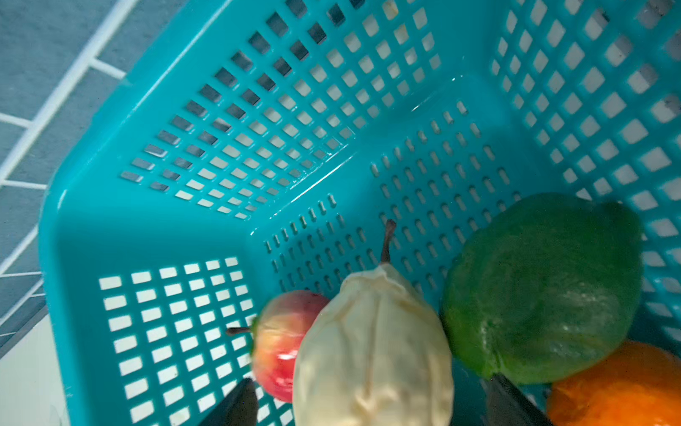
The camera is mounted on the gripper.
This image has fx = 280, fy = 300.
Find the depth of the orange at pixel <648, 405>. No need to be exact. roughly 9 centimeters
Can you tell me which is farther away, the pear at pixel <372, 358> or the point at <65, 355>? the point at <65, 355>
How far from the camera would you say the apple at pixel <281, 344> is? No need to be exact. roughly 15 centimeters
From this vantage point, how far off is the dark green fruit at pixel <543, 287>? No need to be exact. roughly 9 centimeters
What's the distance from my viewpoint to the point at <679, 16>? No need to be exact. roughly 6 centimeters
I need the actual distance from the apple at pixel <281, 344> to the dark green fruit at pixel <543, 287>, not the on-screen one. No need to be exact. roughly 12 centimeters
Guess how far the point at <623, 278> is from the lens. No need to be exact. roughly 9 centimeters
